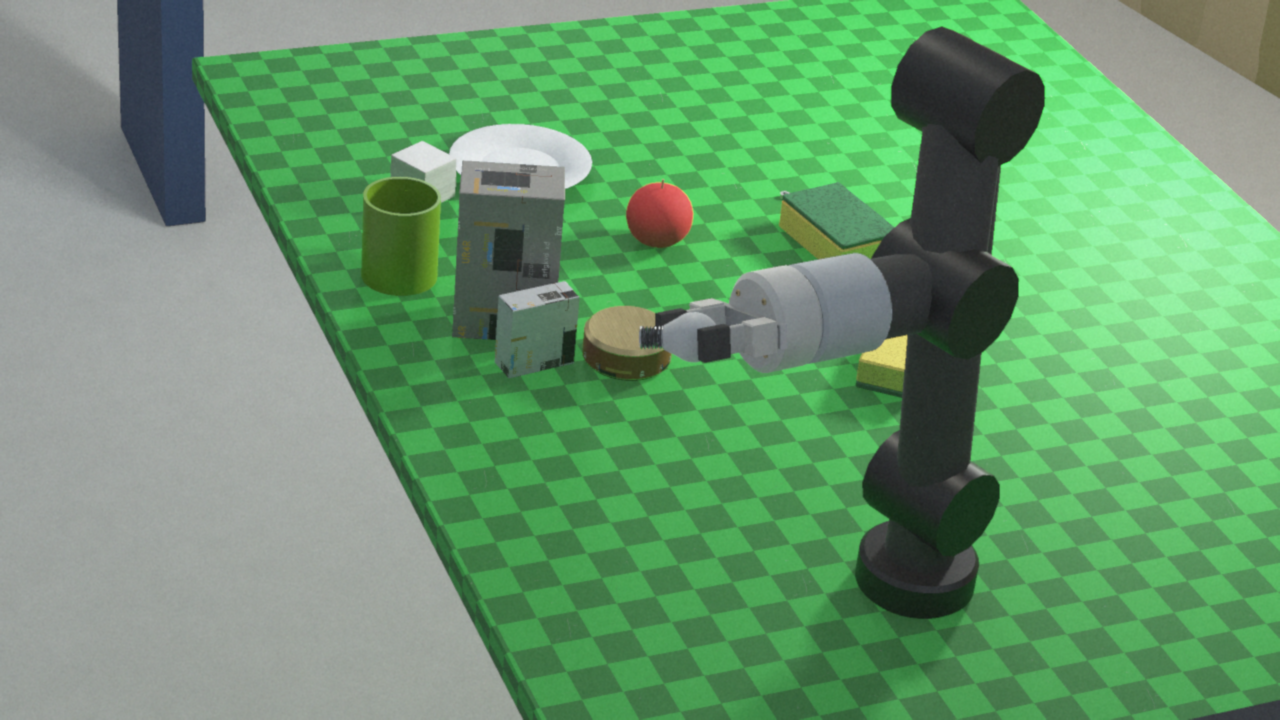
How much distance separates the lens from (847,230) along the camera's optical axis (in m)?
2.612

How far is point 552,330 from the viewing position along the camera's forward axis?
94.42 inches

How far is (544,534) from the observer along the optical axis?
2208 mm

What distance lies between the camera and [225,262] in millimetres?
4283

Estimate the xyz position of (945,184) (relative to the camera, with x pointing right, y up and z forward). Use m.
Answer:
(0.224, 0.129, 1.881)

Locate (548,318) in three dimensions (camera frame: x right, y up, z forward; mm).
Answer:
(-85, 39, 2388)

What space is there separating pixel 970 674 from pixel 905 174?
2.756 ft

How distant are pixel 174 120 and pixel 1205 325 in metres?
2.168

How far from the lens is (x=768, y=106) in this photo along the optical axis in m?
2.909

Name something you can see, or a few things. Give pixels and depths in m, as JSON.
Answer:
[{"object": "mug", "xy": [400, 236], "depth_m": 2.471}, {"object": "box", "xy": [536, 329], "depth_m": 2.388}]

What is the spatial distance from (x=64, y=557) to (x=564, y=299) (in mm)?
1455

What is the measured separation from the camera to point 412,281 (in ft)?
8.212

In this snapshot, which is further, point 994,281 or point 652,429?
point 652,429

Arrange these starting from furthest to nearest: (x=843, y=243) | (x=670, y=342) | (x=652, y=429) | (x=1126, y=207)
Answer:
(x=1126, y=207) > (x=843, y=243) > (x=652, y=429) > (x=670, y=342)

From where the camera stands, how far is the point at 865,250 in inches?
102.62

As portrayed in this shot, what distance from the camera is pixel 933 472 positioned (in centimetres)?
208.9

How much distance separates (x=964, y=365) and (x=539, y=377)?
52.0 centimetres

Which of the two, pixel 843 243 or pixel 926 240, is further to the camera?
pixel 843 243
